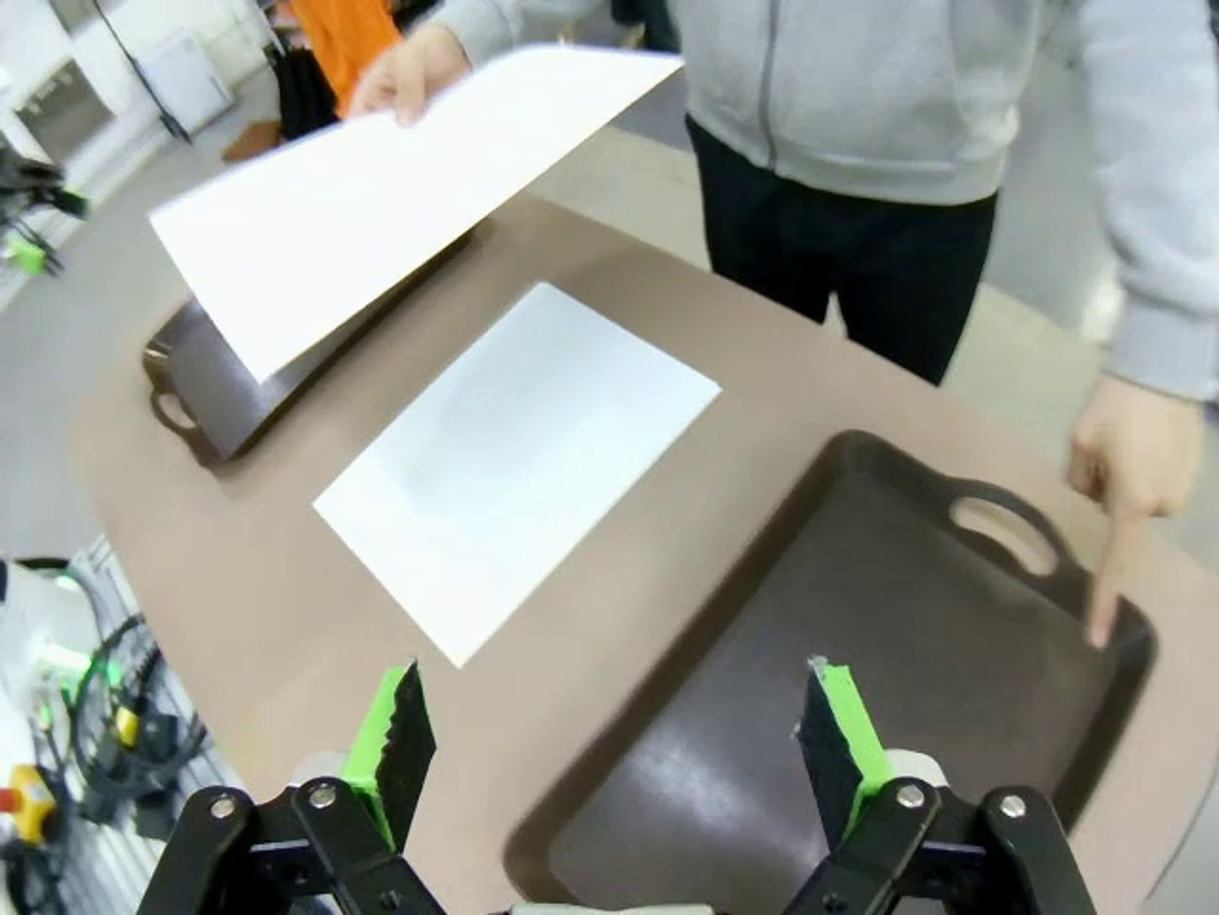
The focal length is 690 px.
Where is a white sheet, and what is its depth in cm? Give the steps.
Position in the image: (492, 475)
Edges: (385, 586), (628, 333)
Size in pixels = sqrt((628 - 385)^2 + (586 - 333)^2) = 351 px
True size: about 29.4 cm
Distance = focal length * true size / size in pixels = 690 * 29.4 / 351 = 57.8 cm
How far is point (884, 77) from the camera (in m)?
0.439
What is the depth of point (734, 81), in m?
0.539
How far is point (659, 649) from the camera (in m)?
0.456
